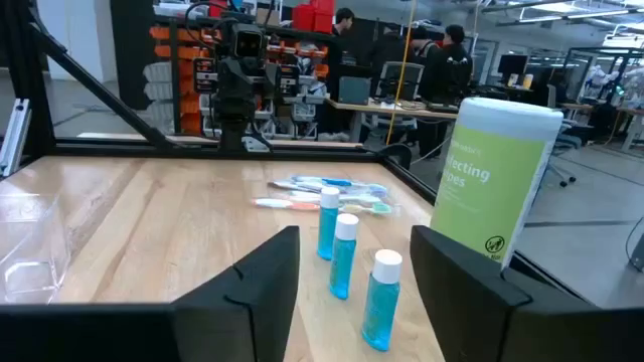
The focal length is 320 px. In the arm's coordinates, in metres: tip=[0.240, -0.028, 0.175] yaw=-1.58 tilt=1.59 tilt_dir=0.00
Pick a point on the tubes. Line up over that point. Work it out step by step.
Tubes: pixel (344, 256)
Spot straight below the gripper: below the image
Offset right in the image ≈ 0.021 m
Offset up in the image ≈ 0.191 m
Image right, in the arm's axes = (cos(yaw), sin(yaw)) = (cos(-1.58), sin(-1.58)) = (-0.009, -1.000)
Image up, in the arm's axes = (-sin(yaw), cos(yaw)) = (1.000, -0.009)
Move = offset right × image right + offset up × image up = 0.021 × (-0.009, -1.000) + 0.191 × (1.000, -0.009) = (0.191, -0.023) m
Goal = tip + move = (0.240, -0.028) + (0.191, -0.023) = (0.431, -0.051) m
Length of the move = √(0.191² + (-0.023)²) = 0.192 m
Lined up to begin with (within 0.02 m)? 0.192 ≥ 0.02, so no
